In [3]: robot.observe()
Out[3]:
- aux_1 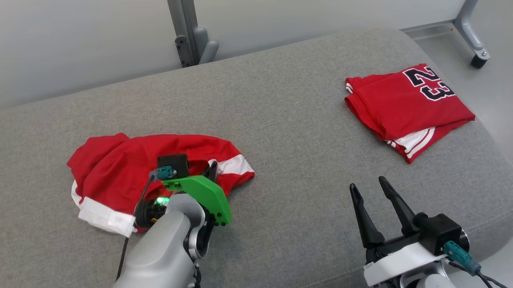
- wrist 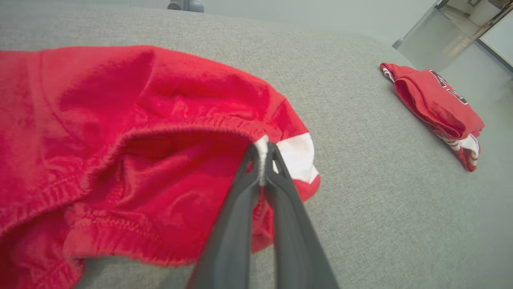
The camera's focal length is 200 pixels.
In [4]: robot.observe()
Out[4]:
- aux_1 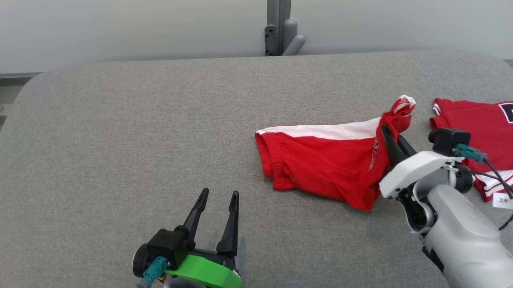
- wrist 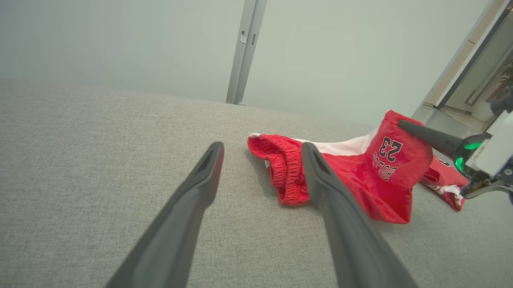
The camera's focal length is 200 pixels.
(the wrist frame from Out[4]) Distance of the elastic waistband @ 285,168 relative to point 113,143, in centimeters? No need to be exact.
Roughly 23 cm.
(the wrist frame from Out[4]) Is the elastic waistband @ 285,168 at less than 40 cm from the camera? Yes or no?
Yes.
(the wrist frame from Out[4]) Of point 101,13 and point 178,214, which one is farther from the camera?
Point 101,13.
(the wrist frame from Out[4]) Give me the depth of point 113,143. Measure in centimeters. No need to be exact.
Roughly 25 cm.
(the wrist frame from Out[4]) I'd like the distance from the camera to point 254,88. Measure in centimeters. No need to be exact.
Roughly 80 cm.
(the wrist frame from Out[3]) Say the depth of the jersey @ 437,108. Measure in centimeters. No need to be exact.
Roughly 29 cm.
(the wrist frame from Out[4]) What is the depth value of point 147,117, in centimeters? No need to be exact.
Roughly 32 cm.
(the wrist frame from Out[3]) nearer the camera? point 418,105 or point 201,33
Point 201,33.
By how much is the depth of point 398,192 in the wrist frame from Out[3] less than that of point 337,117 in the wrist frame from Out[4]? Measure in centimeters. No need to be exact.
76 cm.
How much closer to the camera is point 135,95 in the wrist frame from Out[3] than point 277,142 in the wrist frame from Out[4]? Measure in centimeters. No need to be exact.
14 cm.
